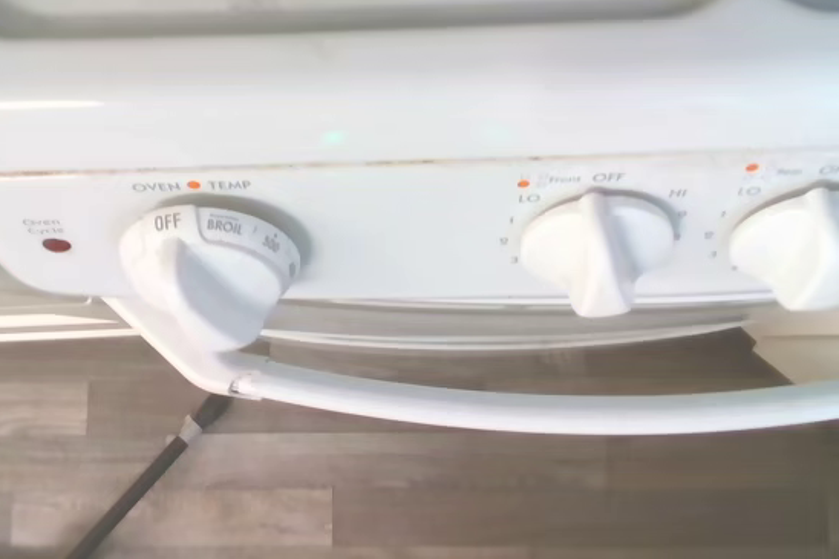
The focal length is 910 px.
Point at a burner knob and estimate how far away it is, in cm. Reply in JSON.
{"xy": [599, 253], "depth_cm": 28.9}
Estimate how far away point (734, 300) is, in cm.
37.0
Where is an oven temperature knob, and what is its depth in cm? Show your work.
Position in the image: (207, 271)
Endpoints: (168, 313), (250, 214)
Size in pixels = √((250 - 168)² + (313 - 214)²) = 129 px
Physical size ≈ 4.3 cm
Distance from the camera = focal length · physical size / size in pixels = 910 · 4.3 / 129 = 30.3 cm
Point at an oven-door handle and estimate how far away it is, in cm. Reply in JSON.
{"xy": [548, 402], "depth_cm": 39.8}
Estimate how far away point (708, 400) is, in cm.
39.6
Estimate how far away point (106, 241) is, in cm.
31.8
